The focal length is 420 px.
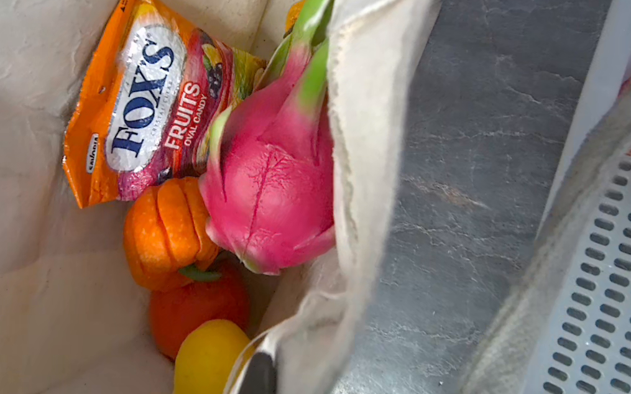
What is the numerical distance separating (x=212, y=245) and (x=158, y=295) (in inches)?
2.68

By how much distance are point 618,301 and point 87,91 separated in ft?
1.144

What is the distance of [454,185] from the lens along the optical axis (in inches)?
12.76

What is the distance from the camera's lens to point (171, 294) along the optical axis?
0.973 ft

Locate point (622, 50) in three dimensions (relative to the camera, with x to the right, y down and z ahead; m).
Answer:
(0.144, -0.066, 0.205)

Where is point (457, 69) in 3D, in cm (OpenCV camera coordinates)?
(10.7, -9.3, 32.3)

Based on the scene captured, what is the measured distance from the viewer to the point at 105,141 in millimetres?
242

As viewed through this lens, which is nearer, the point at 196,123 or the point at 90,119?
the point at 90,119

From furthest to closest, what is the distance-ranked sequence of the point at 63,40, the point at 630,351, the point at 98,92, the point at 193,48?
1. the point at 630,351
2. the point at 193,48
3. the point at 98,92
4. the point at 63,40

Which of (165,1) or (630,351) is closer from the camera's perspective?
(165,1)

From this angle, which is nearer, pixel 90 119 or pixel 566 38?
pixel 90 119

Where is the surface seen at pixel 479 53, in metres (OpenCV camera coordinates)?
(0.122, -0.103, 0.319)

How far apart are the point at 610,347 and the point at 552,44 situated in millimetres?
190

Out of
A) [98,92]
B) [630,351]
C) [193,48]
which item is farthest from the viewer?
[630,351]

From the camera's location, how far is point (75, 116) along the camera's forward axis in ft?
0.739

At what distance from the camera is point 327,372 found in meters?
0.080

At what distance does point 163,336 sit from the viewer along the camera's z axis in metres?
0.307

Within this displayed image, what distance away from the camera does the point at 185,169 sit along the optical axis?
28.1 centimetres

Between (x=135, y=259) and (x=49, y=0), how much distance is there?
14.9 cm

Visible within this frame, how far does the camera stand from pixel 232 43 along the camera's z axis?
318 millimetres

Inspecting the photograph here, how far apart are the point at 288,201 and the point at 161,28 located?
0.129 metres

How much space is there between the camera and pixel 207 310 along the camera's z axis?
11.57 inches

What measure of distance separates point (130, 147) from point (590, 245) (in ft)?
0.990
